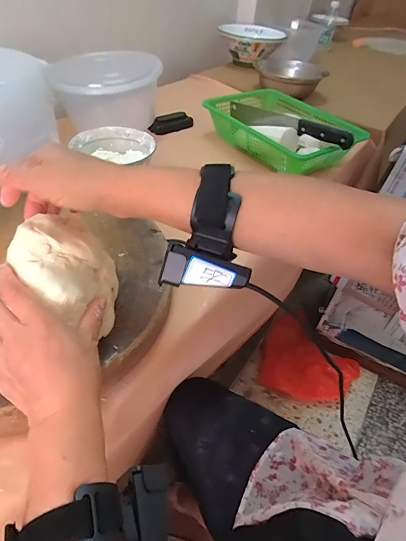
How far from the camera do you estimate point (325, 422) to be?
1062 millimetres

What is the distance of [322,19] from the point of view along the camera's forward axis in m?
1.505

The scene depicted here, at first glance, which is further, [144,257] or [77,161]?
[144,257]

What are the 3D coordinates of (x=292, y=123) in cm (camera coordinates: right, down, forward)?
(17.8, -29.1, 67.1)

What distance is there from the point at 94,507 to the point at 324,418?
1.020m

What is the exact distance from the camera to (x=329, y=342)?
120.7 cm

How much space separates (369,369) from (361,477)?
90.8 centimetres

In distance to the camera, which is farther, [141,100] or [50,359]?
[141,100]

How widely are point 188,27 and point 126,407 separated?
1312mm

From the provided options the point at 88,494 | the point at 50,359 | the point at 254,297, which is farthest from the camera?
the point at 254,297

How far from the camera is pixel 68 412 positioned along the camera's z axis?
0.243m

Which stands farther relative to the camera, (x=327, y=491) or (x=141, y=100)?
(x=141, y=100)

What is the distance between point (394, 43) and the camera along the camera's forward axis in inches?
66.57

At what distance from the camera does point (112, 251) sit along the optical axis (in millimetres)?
439

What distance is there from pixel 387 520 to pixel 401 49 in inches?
83.88

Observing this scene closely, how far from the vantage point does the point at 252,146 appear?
2.300 ft

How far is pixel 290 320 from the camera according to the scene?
1.215m

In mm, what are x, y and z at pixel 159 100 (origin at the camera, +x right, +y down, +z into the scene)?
(-141, -551, 1099)

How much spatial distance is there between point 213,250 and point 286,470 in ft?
1.076

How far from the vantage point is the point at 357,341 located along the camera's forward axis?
113.7cm

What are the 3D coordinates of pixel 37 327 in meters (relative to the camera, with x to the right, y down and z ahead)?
(-0.130, 0.045, 0.267)

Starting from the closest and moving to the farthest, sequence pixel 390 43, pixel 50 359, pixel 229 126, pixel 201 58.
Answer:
pixel 50 359 → pixel 229 126 → pixel 201 58 → pixel 390 43

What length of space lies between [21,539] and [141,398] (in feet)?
0.688
